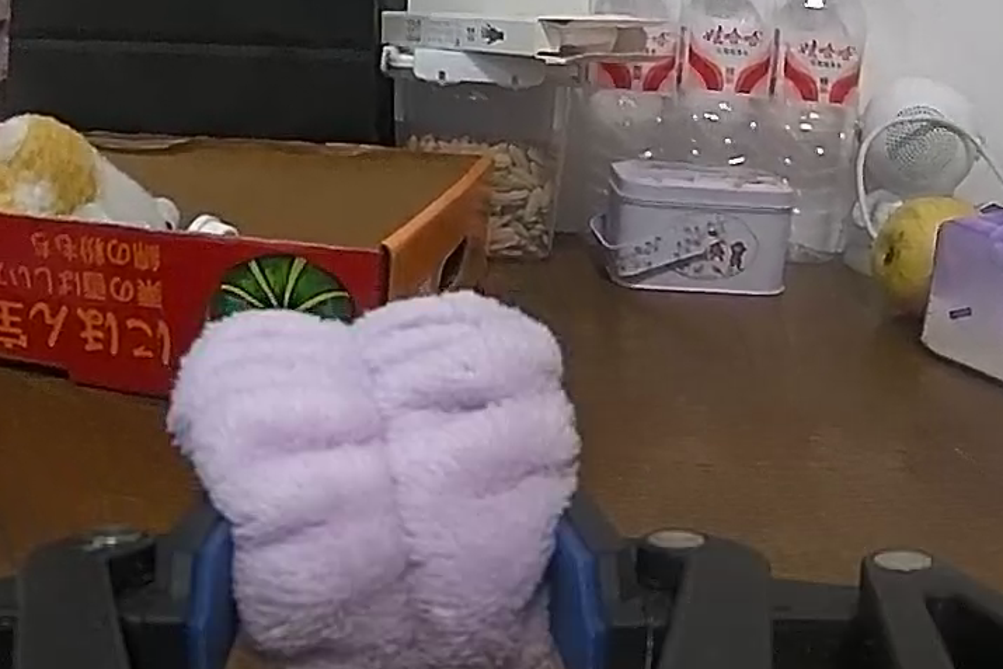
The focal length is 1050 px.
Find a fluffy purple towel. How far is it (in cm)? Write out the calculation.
Pixel: (385, 481)
Opposite edges: (226, 519), (578, 485)
Apparent size = sqrt((578 - 226)**2 + (519 - 485)**2) = 354 px
Real size ~ 4.4 cm
Depth = focal length * real size / apparent size = 1050 * 4.4 / 354 = 13.1 cm
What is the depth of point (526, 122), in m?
0.612
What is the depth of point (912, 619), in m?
0.077
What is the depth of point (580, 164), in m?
0.664
